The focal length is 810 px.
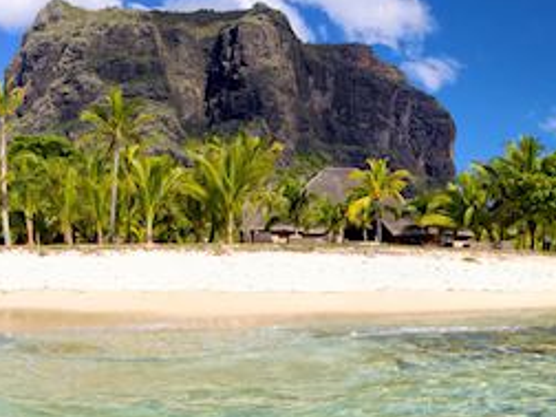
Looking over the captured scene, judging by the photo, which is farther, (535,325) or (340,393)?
(535,325)

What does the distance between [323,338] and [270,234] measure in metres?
50.3

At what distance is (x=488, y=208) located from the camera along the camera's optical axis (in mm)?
57926

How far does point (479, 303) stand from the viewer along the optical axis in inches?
1085

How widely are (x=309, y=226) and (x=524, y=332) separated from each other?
52984 mm

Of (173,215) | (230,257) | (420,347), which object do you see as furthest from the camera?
(173,215)

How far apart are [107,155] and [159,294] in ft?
77.5

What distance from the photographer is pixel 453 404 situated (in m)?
9.57

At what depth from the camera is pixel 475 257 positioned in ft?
132

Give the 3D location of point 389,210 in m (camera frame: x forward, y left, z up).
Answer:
(67.29, -8.94, -0.17)

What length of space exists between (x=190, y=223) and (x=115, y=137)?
9.81 meters

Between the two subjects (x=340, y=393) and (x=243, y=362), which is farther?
(x=243, y=362)

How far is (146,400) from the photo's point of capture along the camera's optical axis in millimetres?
9515

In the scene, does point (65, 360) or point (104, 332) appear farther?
point (104, 332)

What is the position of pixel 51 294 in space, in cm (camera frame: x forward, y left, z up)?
(2842, 817, -310)

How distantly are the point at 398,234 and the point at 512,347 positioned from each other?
51.1m

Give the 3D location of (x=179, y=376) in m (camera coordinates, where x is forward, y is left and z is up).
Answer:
(11.38, 1.41, -2.38)

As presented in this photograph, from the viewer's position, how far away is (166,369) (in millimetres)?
12048

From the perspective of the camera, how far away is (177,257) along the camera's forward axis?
119ft

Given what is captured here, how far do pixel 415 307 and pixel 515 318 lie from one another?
317 cm

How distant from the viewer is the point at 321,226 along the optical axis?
239 feet

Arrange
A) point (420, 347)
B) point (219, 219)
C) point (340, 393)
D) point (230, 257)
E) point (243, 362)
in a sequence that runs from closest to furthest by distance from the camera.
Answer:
point (340, 393)
point (243, 362)
point (420, 347)
point (230, 257)
point (219, 219)

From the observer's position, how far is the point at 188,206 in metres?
50.7
